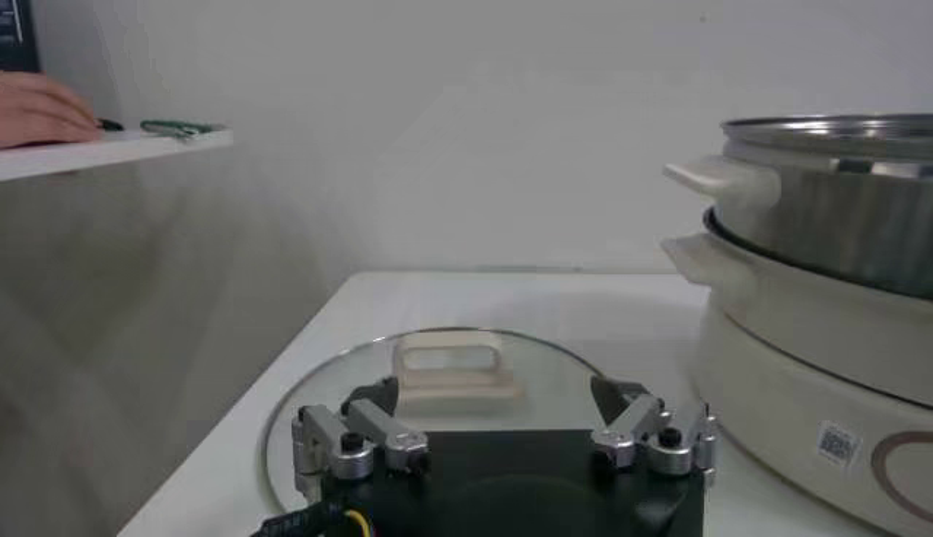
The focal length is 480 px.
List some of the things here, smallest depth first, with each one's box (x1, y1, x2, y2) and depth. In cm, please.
glass pot lid: [722, 114, 933, 161], 24.9 cm
glass pot lid: [262, 328, 602, 511], 36.6 cm

